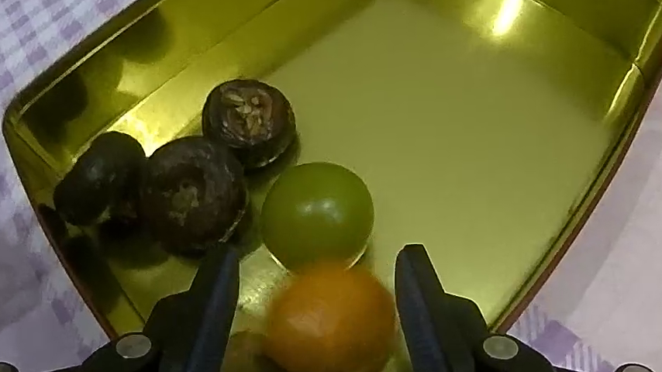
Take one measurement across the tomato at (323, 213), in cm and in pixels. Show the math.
Real size ≈ 3.6 cm
Edge pixels: (260, 220), (373, 208)
Apparent size = sqrt((373 - 260)^2 + (220 - 208)^2) = 114 px
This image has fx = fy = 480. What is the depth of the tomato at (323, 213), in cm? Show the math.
Distance = focal length * real size / apparent size = 480 * 3.6 / 114 = 15.2 cm
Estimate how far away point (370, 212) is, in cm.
14.8
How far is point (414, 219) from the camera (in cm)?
17.1
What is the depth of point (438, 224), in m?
0.17
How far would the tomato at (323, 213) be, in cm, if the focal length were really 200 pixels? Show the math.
Distance = focal length * real size / apparent size = 200 * 3.6 / 114 = 6.3 cm
